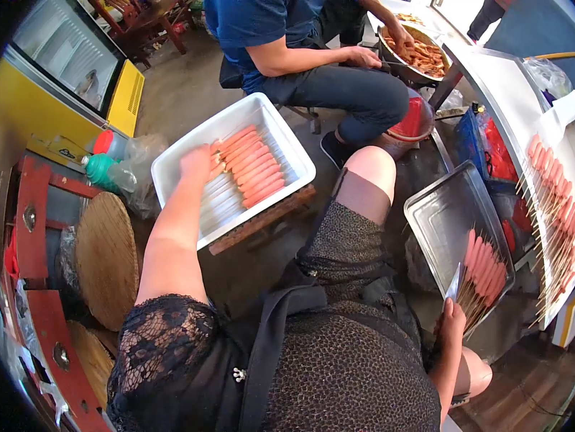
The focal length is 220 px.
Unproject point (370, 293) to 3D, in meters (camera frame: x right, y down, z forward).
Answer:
(0.146, 0.139, 0.359)

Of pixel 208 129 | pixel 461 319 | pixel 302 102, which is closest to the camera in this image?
pixel 461 319

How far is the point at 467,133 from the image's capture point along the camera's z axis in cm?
68.6

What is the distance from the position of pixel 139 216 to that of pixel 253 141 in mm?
665

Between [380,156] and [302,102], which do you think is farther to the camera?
[302,102]

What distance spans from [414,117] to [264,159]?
0.527 m

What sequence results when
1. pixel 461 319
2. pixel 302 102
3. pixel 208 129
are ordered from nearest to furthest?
pixel 461 319 → pixel 208 129 → pixel 302 102

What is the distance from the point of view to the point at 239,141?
1.896ft

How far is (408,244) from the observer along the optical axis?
0.671m

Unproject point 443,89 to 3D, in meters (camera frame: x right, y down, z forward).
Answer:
(0.516, -0.425, 0.511)

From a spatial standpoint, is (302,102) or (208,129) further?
(302,102)

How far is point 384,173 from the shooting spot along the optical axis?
1.267 ft

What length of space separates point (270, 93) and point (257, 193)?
11.44 inches

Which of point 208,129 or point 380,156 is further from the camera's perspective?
point 208,129

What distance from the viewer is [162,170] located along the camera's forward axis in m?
0.486

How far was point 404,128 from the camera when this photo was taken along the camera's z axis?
2.065 feet

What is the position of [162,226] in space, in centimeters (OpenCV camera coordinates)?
(-21.2, 1.9, 33.1)

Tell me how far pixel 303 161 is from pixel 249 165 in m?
0.170

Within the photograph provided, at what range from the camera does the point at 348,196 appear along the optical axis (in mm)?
400

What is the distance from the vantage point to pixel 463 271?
0.499m

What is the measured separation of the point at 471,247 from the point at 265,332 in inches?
25.39

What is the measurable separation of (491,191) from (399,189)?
0.568 meters

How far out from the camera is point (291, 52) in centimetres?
41.9
